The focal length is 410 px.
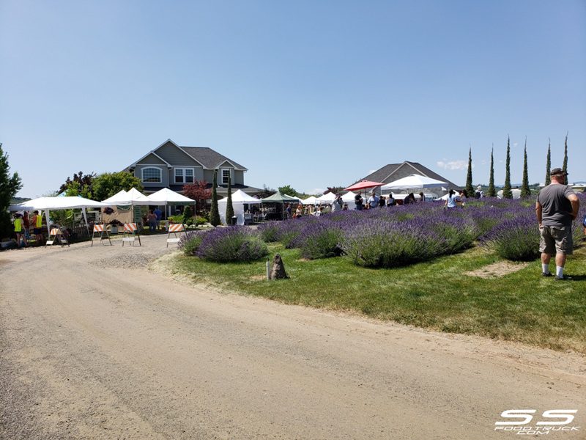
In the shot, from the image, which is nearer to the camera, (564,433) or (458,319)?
(564,433)

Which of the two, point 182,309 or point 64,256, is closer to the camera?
point 182,309

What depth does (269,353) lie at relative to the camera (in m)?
4.93

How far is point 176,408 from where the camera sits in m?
3.63

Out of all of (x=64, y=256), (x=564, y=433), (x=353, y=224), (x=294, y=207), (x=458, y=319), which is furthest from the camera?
(x=294, y=207)

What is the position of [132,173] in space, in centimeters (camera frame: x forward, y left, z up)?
(3997, 1570, 454)

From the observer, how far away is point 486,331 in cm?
518

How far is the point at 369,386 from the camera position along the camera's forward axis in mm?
3938

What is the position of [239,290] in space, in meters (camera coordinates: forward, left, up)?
(8.73, 1.15, -1.49)

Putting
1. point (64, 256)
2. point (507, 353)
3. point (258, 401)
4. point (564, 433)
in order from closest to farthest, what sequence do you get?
point (564, 433)
point (258, 401)
point (507, 353)
point (64, 256)

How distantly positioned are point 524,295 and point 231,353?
14.5ft

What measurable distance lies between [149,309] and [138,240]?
16.4 metres

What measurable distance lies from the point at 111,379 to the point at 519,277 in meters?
6.59

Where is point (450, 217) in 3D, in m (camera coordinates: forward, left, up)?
(11.83, -4.56, 0.07)

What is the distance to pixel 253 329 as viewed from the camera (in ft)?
19.5

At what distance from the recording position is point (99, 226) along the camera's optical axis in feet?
69.8

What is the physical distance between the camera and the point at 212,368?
177 inches

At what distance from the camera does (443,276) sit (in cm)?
798

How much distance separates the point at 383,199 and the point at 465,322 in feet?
61.8

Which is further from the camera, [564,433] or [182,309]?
[182,309]

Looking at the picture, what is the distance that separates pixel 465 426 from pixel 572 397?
3.77ft

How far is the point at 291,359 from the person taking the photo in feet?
15.4

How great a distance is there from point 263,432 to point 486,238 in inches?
322
